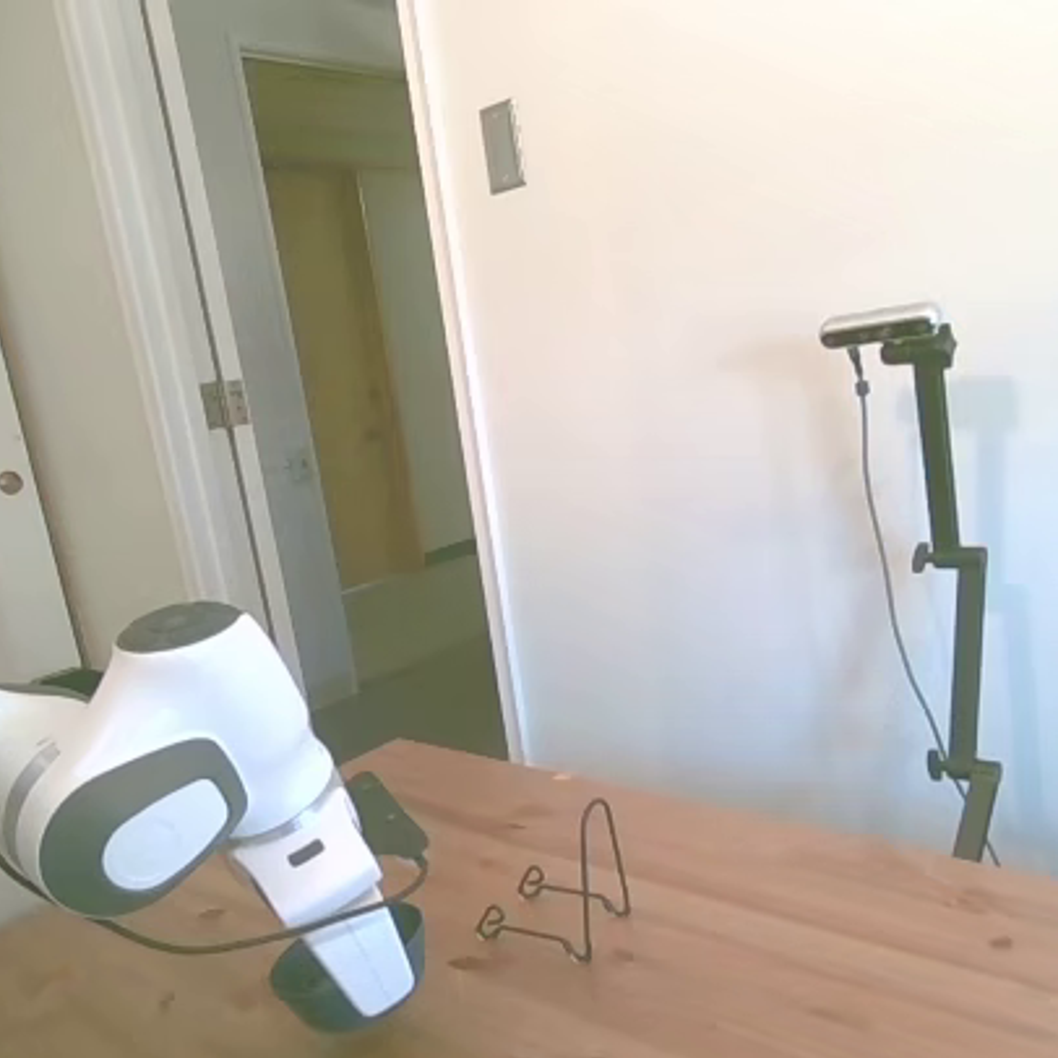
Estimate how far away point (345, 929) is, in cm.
60.1
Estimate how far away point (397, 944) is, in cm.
61.5
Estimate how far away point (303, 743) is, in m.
0.617
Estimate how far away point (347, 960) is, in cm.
60.2
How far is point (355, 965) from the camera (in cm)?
60.5
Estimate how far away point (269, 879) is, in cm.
60.0
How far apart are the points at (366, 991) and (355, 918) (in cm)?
4.8
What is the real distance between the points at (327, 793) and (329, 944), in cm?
9.0
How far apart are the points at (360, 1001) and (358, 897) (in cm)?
6.4
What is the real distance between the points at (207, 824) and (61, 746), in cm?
8.8
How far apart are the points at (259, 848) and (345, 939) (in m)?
0.076
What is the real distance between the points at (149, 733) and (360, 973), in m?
0.191
